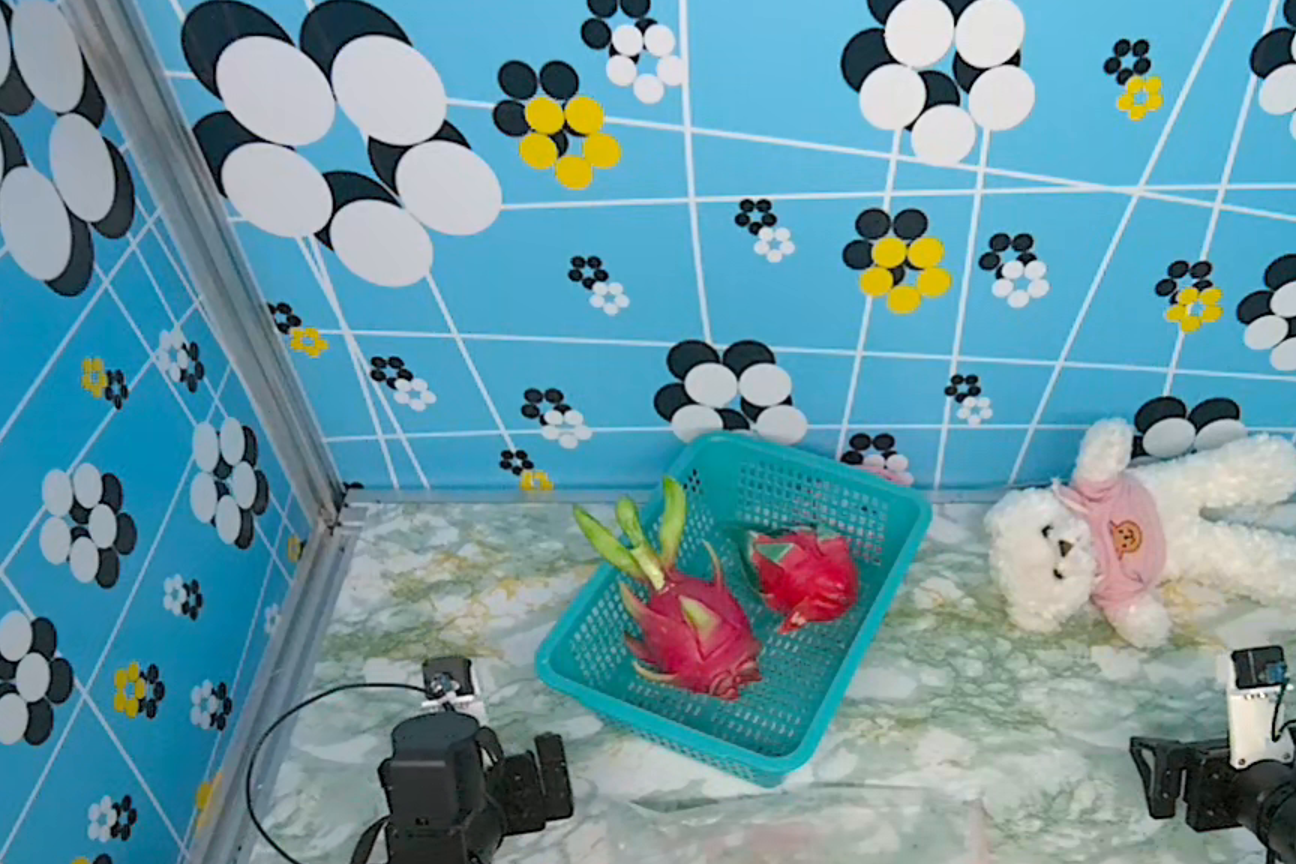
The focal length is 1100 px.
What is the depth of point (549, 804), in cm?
86.6
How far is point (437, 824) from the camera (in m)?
0.71
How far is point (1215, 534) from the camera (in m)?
1.09
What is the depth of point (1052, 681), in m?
1.08
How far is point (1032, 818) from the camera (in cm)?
98.2
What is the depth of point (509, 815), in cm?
84.5
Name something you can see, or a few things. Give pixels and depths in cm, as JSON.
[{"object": "white teddy bear pink shirt", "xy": [1128, 527], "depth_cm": 107.8}]
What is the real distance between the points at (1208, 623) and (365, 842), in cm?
83.0
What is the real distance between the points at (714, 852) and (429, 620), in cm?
39.7
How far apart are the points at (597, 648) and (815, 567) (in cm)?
21.7
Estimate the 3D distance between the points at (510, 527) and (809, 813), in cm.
47.9
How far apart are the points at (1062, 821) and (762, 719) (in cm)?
28.9
